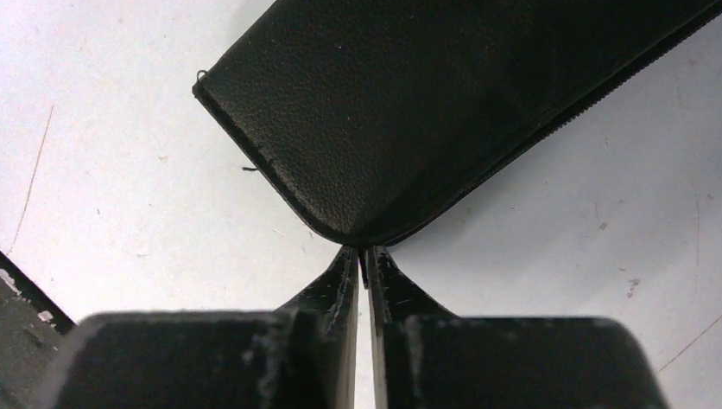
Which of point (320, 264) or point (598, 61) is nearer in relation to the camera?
point (598, 61)

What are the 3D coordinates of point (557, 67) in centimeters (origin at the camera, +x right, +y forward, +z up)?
(6.6, 12.4, 4.6)

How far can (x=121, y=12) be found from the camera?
15.9cm

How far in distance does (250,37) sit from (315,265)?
93 mm

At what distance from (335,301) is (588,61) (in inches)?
4.49

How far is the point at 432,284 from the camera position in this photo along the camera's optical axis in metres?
0.151

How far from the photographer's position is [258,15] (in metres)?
0.151

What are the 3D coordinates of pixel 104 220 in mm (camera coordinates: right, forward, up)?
(-117, 169, -7)

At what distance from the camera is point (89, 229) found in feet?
0.560

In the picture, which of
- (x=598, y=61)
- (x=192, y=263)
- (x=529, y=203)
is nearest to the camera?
(x=598, y=61)

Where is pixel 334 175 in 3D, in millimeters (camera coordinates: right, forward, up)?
(-9, 133, 10)

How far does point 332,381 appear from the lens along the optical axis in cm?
5.4

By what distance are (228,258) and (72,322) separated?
0.285 ft

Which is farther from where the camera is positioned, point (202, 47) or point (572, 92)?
point (202, 47)

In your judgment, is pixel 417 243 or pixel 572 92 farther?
pixel 417 243

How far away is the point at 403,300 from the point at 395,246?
0.221 feet

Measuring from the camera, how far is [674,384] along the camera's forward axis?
140 millimetres

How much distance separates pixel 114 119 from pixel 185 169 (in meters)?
0.040

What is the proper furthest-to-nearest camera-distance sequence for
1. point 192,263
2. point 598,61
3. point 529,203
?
point 192,263
point 529,203
point 598,61

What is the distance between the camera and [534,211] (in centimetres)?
14.2

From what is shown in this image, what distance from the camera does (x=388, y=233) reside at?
133 mm

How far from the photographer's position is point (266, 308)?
16.2cm

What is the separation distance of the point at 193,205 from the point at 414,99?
0.341ft
